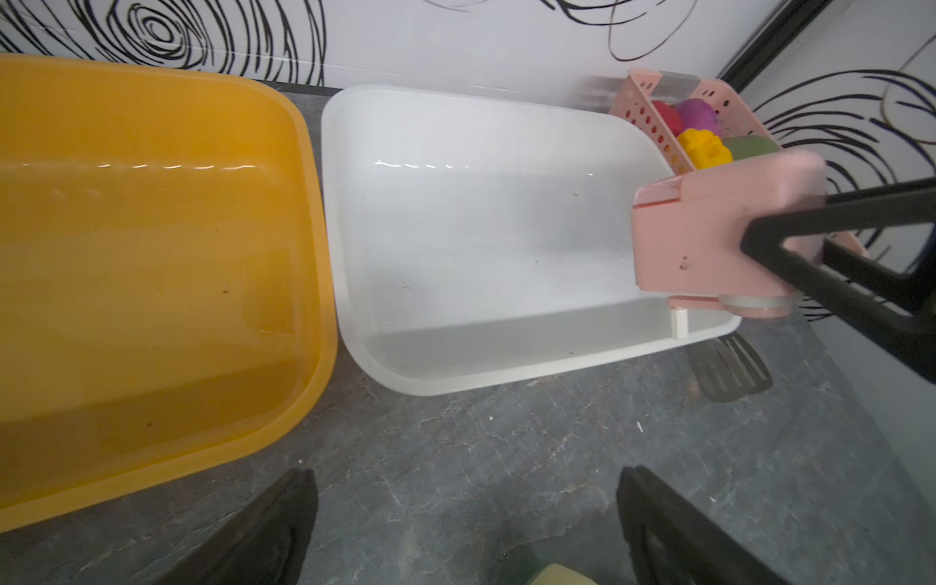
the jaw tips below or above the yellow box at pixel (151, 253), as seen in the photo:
below
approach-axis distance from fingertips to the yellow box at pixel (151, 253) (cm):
16.2
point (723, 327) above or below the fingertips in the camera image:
above
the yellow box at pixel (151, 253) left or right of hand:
left
